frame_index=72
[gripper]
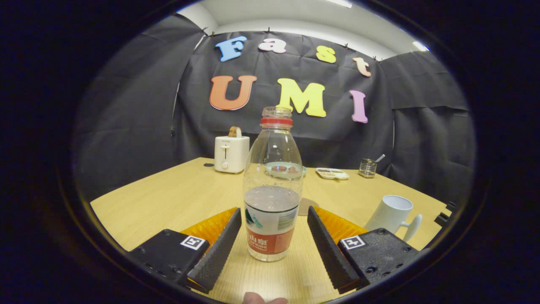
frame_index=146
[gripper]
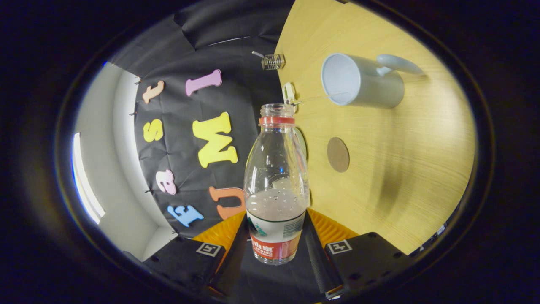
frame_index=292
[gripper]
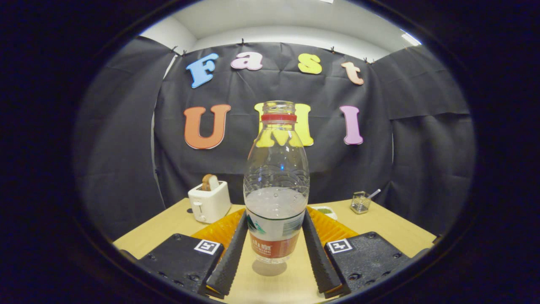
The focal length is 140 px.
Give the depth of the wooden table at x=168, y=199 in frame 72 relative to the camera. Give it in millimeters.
266 mm.

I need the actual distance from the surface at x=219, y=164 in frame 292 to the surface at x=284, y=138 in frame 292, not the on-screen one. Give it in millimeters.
The distance is about 734 mm.

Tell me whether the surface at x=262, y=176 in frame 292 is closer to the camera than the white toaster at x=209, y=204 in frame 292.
Yep.

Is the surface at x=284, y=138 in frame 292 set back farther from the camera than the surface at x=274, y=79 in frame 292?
Nope.

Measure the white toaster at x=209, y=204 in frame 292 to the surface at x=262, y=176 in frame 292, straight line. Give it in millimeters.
About 499 mm apart.

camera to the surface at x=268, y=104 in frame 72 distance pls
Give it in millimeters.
833 mm or so.

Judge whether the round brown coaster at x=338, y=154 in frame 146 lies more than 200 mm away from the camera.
Yep.

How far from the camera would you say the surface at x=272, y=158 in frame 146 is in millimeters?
About 99 mm from the camera.

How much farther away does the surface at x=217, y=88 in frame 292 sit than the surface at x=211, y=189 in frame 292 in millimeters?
By about 222 mm.

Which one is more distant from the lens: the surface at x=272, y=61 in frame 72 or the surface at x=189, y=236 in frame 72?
I think the surface at x=272, y=61 in frame 72.

